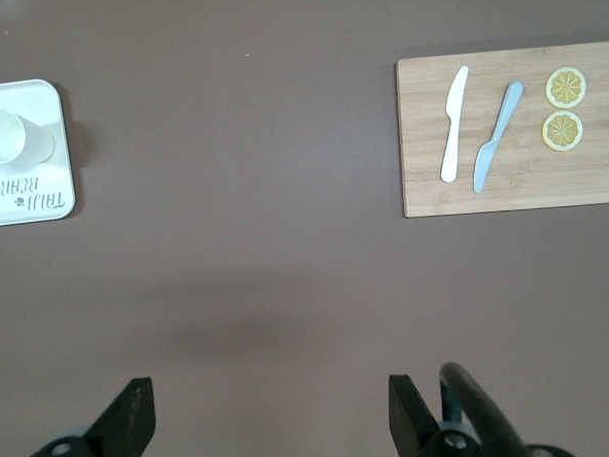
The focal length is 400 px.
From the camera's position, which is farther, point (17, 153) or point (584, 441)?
point (584, 441)

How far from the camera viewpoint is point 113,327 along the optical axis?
64.7 cm

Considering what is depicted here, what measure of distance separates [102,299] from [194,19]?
47.1 centimetres

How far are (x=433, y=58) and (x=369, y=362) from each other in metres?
0.48

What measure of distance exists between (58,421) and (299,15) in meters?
0.77

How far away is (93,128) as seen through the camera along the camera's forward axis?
0.63m

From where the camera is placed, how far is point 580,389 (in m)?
0.64

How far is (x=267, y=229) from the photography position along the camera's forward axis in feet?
2.08

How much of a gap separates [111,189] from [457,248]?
55.9 centimetres

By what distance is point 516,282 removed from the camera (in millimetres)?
633

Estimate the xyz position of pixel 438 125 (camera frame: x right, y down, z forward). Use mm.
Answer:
(202, -155, 608)

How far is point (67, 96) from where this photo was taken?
62.8 cm

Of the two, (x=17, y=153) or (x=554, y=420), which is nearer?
(x=17, y=153)

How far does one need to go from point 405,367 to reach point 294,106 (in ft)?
1.49

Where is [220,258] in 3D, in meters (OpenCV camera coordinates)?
(-0.136, 0.048, 0.638)

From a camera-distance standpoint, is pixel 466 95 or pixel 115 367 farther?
pixel 115 367

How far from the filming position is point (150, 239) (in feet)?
2.09

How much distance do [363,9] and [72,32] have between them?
456mm

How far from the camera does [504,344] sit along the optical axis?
639 mm

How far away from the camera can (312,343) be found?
644mm

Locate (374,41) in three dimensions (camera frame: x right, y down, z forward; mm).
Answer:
(107, -286, 617)
